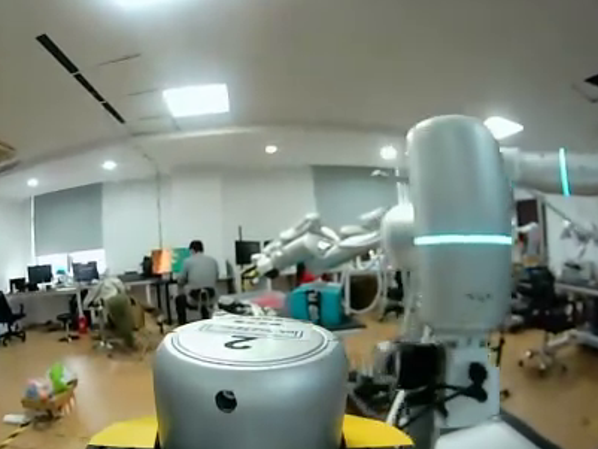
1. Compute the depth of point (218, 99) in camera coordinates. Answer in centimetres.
The camera sees point (218, 99) at a depth of 289.9cm.
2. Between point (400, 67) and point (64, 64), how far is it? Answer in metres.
The Euclidean distance from point (64, 64) to point (400, 67) measures 2.712m.
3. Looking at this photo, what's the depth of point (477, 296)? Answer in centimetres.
Measured from the camera, point (477, 296) is 22.6cm away.
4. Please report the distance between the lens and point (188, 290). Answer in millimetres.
Point (188, 290) lies at roughly 3577mm from the camera.
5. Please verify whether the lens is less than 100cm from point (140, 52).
no
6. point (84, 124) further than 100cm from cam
yes
